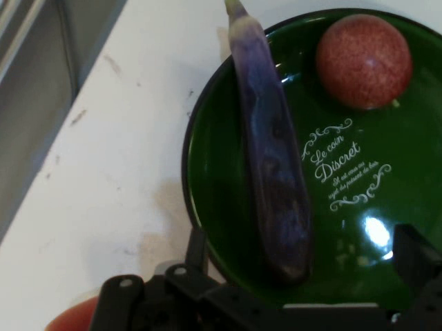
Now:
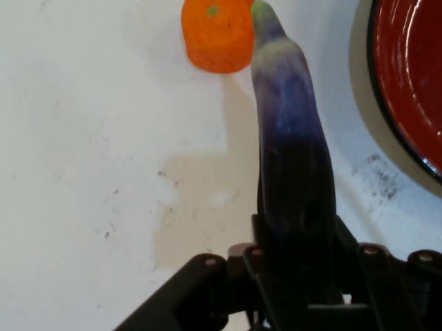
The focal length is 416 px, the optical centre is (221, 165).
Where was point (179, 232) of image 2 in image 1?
out of view
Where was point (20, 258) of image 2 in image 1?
out of view
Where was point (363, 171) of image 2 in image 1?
out of view
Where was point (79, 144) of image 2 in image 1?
out of view
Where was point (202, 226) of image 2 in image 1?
out of view
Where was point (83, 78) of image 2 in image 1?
out of view
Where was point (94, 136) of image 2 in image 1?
out of view
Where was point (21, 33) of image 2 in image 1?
out of view
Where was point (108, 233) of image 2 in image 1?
out of view
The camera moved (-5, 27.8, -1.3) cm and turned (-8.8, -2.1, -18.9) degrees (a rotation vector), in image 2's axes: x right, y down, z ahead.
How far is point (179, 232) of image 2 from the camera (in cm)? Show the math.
Same point in image 1: out of view, so can't triangulate
Depth ≈ 34.0 cm
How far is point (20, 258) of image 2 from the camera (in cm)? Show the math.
Same point in image 1: out of view, so can't triangulate
Depth ≈ 36.3 cm
